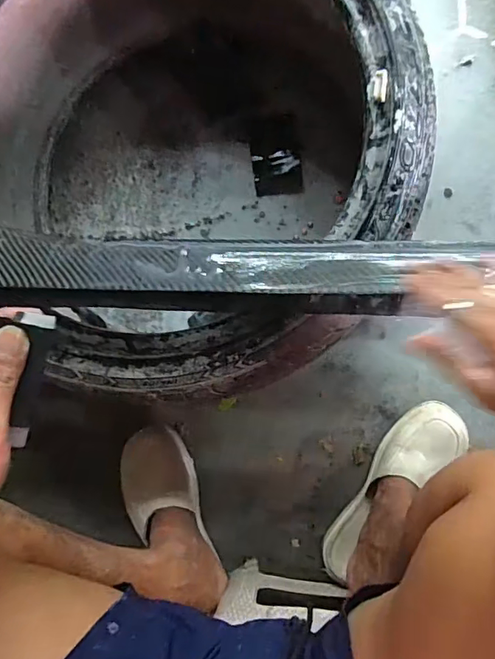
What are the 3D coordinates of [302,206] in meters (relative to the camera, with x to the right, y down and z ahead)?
(0.085, -0.181, 0.723)

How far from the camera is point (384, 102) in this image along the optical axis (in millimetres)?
485

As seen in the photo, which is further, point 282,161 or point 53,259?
point 282,161

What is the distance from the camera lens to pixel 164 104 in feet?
2.49

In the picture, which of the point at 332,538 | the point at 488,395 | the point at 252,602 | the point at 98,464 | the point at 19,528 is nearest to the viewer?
the point at 488,395

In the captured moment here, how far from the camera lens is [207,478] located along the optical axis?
71.8 centimetres

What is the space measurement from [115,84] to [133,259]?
0.44 metres

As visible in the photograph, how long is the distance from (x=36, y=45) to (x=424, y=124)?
562 millimetres

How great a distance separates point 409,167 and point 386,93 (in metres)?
0.08

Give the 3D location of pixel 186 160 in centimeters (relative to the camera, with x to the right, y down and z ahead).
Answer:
(-9.0, -25.8, 75.9)

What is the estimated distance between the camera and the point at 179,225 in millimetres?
752

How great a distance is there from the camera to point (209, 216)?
0.74 metres

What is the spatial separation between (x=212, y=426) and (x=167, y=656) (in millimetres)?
337

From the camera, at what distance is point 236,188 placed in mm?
739

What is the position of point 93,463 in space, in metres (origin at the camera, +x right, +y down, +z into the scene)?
(-0.271, 0.242, 0.889)

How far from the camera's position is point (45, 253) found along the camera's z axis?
0.48 meters

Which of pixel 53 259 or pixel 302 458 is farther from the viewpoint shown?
pixel 302 458

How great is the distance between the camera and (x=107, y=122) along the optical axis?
774 millimetres

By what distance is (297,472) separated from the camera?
0.70 meters

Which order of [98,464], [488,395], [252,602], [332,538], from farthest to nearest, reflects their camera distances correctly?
[98,464]
[332,538]
[252,602]
[488,395]

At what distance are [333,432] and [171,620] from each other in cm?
33.5

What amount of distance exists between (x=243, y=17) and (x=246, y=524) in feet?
2.33

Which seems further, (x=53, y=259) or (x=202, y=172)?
(x=202, y=172)
